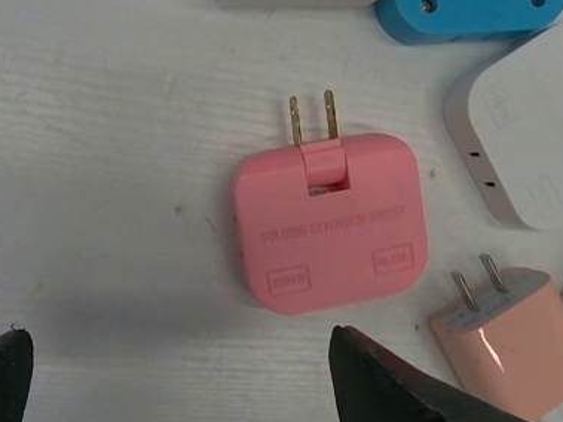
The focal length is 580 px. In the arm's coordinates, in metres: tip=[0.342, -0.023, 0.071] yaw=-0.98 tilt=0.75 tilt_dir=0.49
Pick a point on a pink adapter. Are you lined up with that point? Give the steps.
Pink adapter: pixel (329, 210)
Where the gripper would land, going straight down: (173, 293)
Offset right in the picture ≈ 0.052 m
Offset up in the picture ≈ 0.030 m
Picture right, in the arm's axes = (cos(yaw), sin(yaw)) = (cos(-0.98), sin(-0.98)) = (0.557, -0.830)
Picture up, in the arm's axes = (-sin(yaw), cos(yaw)) = (0.830, 0.557)
Move = offset right × picture right + offset up × picture up = 0.052 × (0.557, -0.830) + 0.030 × (0.830, 0.557) = (0.054, -0.026) m
Goal = tip + move = (0.342, -0.023) + (0.054, -0.026) = (0.396, -0.049) m
Length of the move = √(0.054² + (-0.026)²) = 0.060 m
Lined up (within 0.02 m)? 0.060 ≥ 0.02, so no
